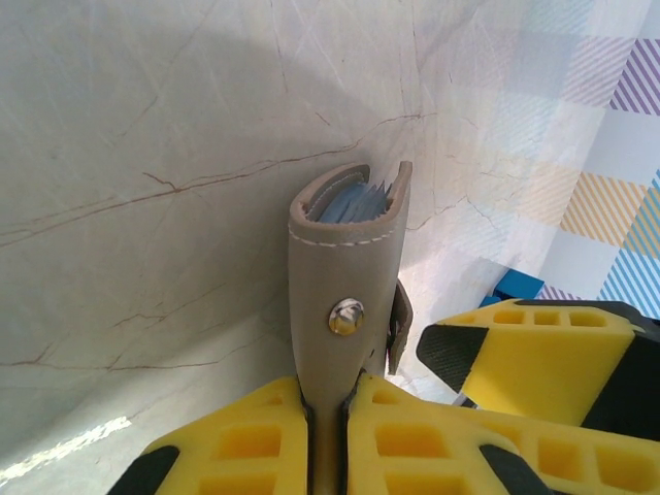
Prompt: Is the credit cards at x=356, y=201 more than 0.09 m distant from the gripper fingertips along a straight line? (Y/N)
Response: N

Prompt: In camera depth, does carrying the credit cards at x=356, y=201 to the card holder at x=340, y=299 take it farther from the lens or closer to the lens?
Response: closer

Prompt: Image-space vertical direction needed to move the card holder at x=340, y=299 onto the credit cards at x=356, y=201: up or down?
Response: up

